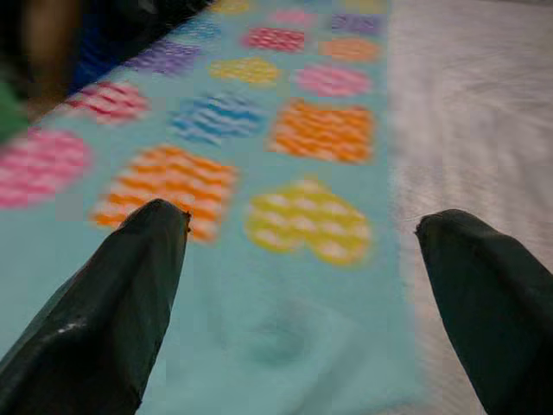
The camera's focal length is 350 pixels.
- So how far away from us is the surface at x=384, y=281 in this picture in centimetres? Use a full sentence.
- The surface at x=384, y=281 sits 30.0 cm from the camera.
- Which is closer to the camera if you compare the surface at x=149, y=64 and the surface at x=445, y=130? Use a full sentence.
- Of the surface at x=149, y=64 and the surface at x=445, y=130, the lower depth value goes to the surface at x=445, y=130.
- Give an estimate of the distance between the surface at x=445, y=130 and the surface at x=323, y=165. Give it in centimetres. Use a full sentence.
- In the real scene, the surface at x=445, y=130 and the surface at x=323, y=165 are separated by 20.8 cm, point to point.
- Estimate the extra distance from the camera to the surface at x=323, y=165 compared with the surface at x=238, y=349. Give it in centimetres. Use a full sentence.
- The front-to-back separation from the surface at x=238, y=349 back to the surface at x=323, y=165 is 17.3 cm.
- Could you estimate how far the surface at x=168, y=283 is from the camera in centimetres? Use a full sentence.
- From the viewpoint of this photo, the surface at x=168, y=283 is 8.8 cm away.
